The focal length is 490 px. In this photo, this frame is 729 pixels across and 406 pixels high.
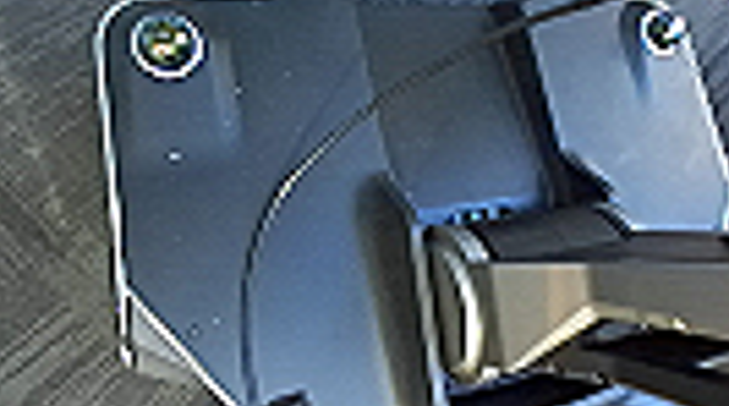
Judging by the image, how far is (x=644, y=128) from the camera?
536mm

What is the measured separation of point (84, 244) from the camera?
0.623 meters

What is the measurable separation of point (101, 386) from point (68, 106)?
1.171ft

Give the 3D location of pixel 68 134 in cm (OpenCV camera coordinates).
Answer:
(-37.6, -8.7, 62.9)

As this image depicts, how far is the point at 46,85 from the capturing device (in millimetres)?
627

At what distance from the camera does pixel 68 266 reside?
615 mm

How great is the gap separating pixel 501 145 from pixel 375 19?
0.613ft

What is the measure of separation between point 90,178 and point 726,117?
1.187m

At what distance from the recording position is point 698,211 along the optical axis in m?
0.538

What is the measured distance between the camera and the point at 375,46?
505 mm

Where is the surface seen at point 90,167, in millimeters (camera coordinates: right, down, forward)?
(-351, -46, 633)

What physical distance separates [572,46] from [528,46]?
2.06 inches

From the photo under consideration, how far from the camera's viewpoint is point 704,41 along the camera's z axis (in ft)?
3.341

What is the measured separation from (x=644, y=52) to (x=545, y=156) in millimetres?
176

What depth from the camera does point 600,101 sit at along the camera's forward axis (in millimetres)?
527

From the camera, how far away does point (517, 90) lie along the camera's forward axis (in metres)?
0.534

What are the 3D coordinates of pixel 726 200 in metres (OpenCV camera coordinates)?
(0.411, -0.003, 0.548)

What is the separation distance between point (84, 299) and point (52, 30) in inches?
13.61
